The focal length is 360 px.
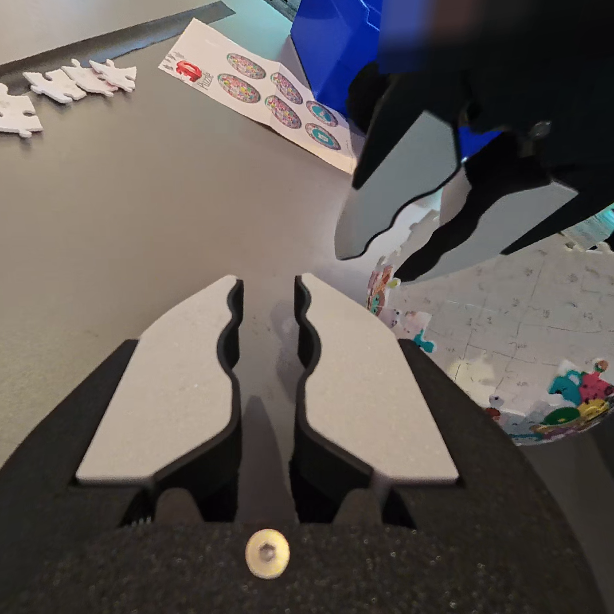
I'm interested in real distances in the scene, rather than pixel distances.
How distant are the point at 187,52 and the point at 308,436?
1.309 ft

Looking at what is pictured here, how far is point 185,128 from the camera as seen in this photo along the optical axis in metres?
0.271

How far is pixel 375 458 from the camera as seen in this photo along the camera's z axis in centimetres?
6.7

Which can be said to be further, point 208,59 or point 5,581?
point 208,59

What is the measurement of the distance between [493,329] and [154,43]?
373 mm

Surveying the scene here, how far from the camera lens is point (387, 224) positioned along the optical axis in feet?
0.559

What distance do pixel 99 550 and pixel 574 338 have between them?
0.249 metres

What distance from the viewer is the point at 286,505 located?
0.531 ft

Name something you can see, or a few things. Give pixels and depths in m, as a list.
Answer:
- printed leaflet [262,91]: 0.374 m
- blue bin [335,31]: 0.409 m
- grey table [77,271]: 0.163 m
- half-built shell [515,340]: 0.249 m

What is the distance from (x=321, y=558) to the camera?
0.049m

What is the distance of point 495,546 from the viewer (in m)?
0.057

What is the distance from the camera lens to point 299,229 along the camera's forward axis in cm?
28.1

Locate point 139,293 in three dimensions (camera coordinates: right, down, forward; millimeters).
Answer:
(-87, -7, 176)

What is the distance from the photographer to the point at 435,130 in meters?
0.133

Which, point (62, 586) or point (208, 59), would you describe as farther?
point (208, 59)

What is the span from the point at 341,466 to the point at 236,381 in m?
0.032

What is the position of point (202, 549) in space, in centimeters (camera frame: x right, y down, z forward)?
(-1.5, 3.4, 4.8)
